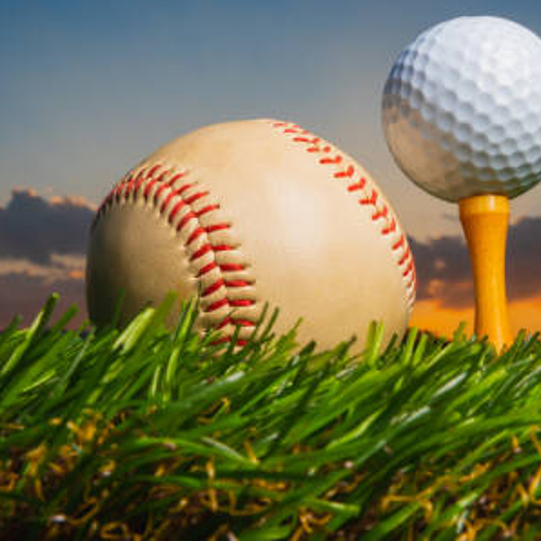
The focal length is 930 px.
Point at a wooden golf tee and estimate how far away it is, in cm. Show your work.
Pixel: (487, 264)
Endpoints: (481, 195), (498, 353)
Size in the image = √((498 − 481)² + (353 − 195)²) = 159 px
Actual size ≈ 4.0 cm
Depth = focal length × actual size / size in the image = 930 × 4.0 / 159 = 23.4 cm
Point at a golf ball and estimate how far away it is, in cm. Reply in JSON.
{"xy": [476, 108], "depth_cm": 23.6}
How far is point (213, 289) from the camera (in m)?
0.164
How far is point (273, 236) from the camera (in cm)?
16.6
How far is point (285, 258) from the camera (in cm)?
16.5
